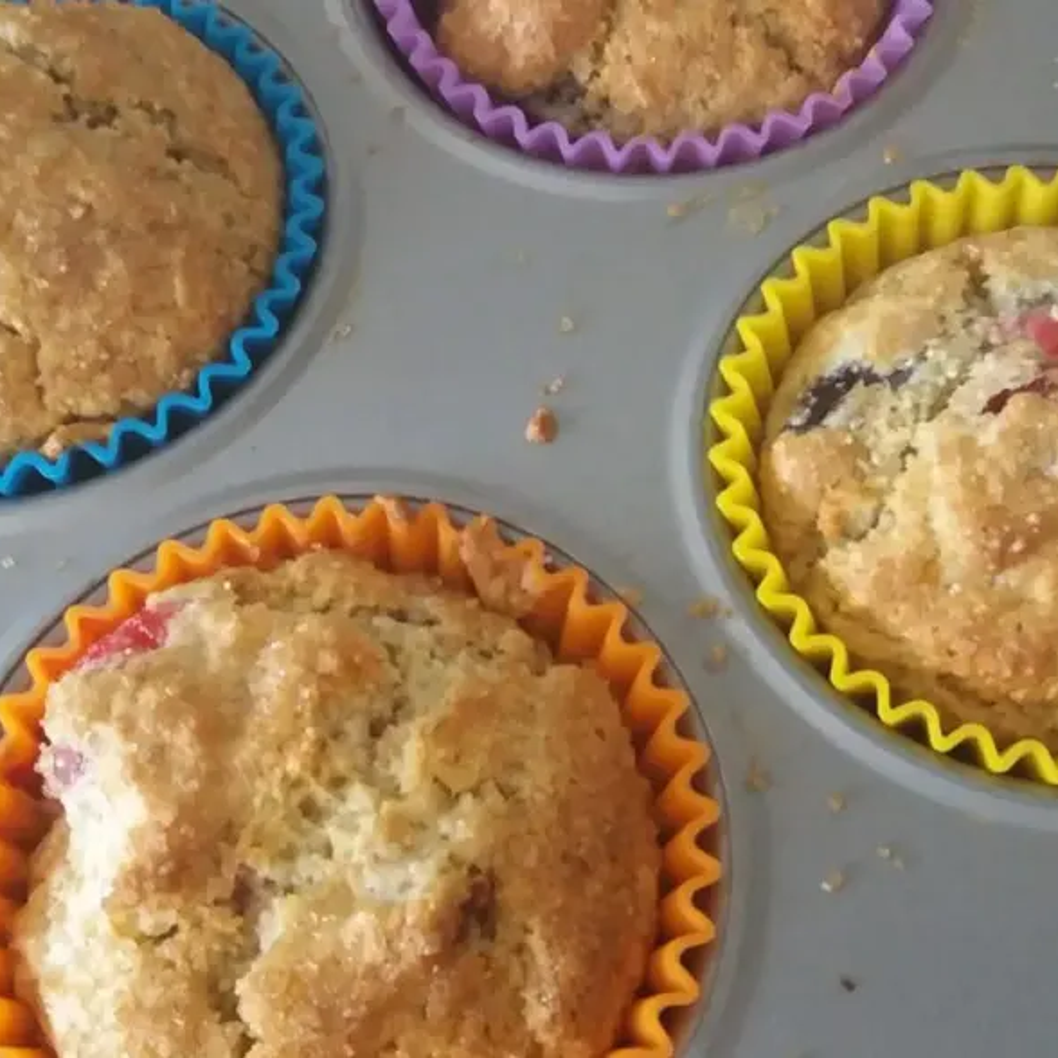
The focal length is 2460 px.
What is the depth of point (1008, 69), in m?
0.248
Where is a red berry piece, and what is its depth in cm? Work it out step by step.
Location: (130, 637)
Edges: (74, 666), (177, 609)
Apparent size = sqrt((177 - 74)**2 + (666 - 609)**2) = 118 px
Real size ~ 1.1 cm
Distance from the camera = focal length * real size / apparent size = 2460 * 1.1 / 118 = 22.9 cm
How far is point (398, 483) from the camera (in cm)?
23.1
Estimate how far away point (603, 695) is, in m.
0.220
